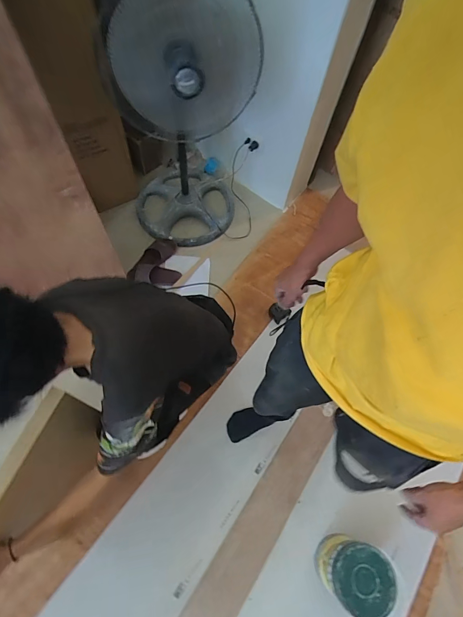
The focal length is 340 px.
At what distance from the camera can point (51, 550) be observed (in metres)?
1.076

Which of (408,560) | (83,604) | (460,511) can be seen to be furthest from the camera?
(408,560)

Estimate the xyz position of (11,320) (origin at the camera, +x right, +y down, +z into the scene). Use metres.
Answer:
(-0.376, 0.019, 0.590)

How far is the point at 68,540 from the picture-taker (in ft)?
3.568

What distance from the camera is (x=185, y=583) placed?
3.411ft

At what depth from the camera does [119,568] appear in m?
1.026

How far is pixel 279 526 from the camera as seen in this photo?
1120 mm

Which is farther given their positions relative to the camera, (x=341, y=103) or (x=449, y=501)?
(x=341, y=103)

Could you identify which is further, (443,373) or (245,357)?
(245,357)

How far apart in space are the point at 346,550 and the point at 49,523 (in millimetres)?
765

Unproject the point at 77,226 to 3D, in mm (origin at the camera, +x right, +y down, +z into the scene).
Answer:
(-543, -294, 1212)

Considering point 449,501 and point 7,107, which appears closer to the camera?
point 449,501

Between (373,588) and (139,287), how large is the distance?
0.994 meters

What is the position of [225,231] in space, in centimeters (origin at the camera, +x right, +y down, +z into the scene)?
(-2.7, -39.3, 171.2)

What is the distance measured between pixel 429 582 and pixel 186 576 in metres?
0.763

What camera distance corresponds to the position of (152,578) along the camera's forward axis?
103.2 centimetres

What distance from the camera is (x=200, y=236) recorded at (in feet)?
5.507

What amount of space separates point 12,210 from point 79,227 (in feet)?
0.695

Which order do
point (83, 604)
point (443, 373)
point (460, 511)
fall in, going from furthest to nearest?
1. point (83, 604)
2. point (460, 511)
3. point (443, 373)

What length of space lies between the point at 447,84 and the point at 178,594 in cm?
131.7

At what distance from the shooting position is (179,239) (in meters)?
1.650

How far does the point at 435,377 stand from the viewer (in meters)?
0.310

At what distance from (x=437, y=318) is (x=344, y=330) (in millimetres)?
198
